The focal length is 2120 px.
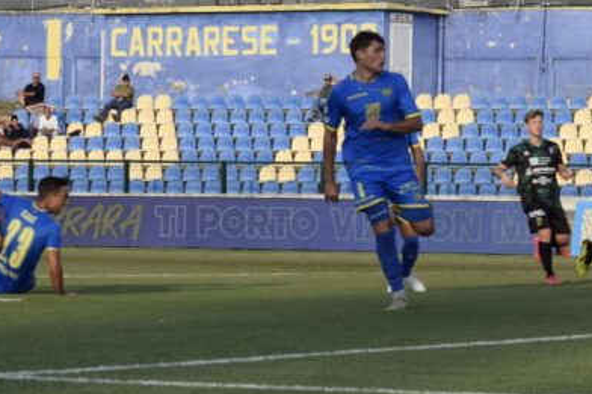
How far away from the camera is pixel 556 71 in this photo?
49.5 m

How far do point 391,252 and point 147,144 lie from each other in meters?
26.6

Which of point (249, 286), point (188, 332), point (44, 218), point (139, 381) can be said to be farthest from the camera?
point (249, 286)

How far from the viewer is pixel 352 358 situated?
449 inches

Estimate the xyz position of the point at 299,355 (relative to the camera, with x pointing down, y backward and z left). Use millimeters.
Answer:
(864, -11532, -21)

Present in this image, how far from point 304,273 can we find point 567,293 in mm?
5074

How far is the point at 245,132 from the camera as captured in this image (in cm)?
4235

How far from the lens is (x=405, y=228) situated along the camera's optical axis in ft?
53.5

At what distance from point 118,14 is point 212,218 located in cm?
1883

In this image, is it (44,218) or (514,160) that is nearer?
(44,218)

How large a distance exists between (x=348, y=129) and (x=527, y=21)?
113ft

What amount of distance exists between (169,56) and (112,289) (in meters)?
32.6

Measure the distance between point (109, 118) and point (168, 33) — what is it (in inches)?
282

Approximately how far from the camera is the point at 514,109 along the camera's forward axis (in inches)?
1673

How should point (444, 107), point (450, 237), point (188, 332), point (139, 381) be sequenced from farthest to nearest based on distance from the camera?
point (444, 107) > point (450, 237) > point (188, 332) > point (139, 381)

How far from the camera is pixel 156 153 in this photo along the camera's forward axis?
4131cm

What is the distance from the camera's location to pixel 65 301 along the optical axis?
16.1 metres

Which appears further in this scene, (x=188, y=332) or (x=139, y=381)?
(x=188, y=332)

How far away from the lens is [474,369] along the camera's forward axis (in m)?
10.8

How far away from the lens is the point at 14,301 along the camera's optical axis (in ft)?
52.0

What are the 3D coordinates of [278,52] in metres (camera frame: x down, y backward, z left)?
(-3.40, -49.72, 0.41)

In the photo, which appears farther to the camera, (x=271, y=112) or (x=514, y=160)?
(x=271, y=112)

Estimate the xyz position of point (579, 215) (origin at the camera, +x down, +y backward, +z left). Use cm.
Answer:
(28, -3221, -430)
